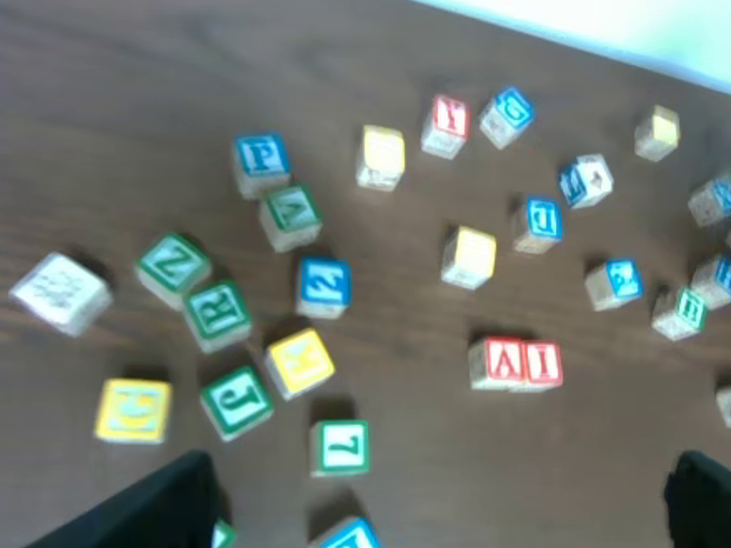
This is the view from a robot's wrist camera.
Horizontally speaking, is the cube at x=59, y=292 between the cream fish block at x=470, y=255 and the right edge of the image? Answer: no
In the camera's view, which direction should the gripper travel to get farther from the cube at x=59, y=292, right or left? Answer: right
